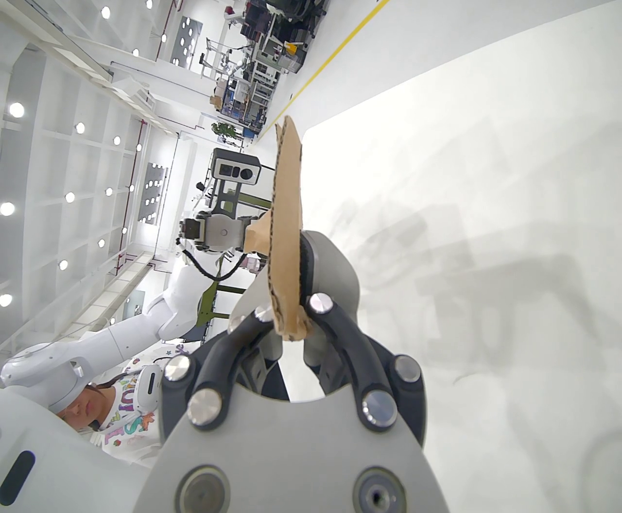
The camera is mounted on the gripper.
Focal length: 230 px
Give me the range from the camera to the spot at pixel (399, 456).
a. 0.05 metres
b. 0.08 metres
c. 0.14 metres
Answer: a. 0.05 metres
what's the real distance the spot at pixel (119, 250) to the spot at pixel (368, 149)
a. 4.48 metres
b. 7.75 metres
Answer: b. 7.75 metres
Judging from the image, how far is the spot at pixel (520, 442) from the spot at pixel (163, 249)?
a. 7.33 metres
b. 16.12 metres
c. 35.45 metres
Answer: a. 7.33 metres
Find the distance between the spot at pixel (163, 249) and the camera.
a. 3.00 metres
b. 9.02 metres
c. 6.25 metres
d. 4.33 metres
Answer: c. 6.25 metres
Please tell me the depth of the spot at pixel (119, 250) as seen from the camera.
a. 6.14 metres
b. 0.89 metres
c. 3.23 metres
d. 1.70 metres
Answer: a. 6.14 metres
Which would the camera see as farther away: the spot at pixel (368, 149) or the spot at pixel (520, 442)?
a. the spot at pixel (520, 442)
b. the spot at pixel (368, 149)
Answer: b. the spot at pixel (368, 149)
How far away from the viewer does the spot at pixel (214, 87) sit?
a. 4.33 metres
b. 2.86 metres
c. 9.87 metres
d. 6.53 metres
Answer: a. 4.33 metres
